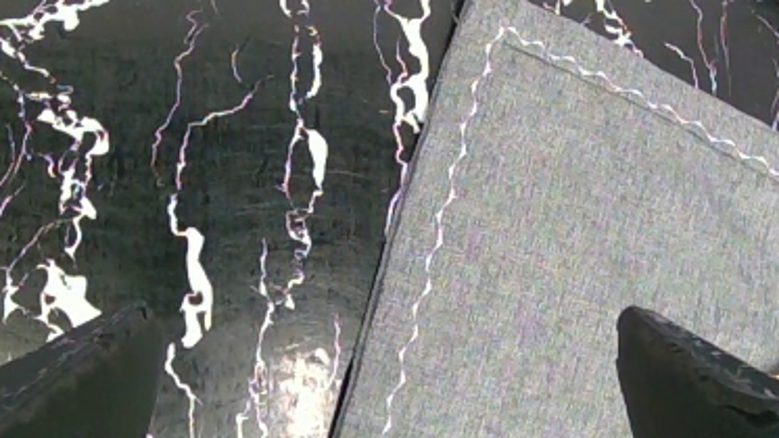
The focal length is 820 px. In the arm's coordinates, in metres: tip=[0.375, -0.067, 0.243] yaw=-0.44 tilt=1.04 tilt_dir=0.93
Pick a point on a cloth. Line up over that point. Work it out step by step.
Cloth: pixel (583, 188)
Spot straight below the gripper: (228, 329)
Gap right in the image ≈ 0.182 m
Gap up in the image ≈ 0.077 m
Image right, in the arm's axes = (cos(yaw), sin(yaw)) = (cos(-0.44), sin(-0.44)) = (0.905, -0.426)
Image up, in the arm's axes = (-sin(yaw), cos(yaw)) = (0.426, 0.905)
Move = gap right * image right + gap up * image up = 0.182 * (0.905, -0.426) + 0.077 * (0.426, 0.905) = (0.198, -0.008) m
New position = tip + move = (0.375, -0.067) + (0.198, -0.008) = (0.573, -0.075) m
Distance to move = sqrt(0.198^2 + (-0.008)^2) = 0.198 m
Lined up before moving (within 0.02 m)? 0.198 >= 0.02, so no
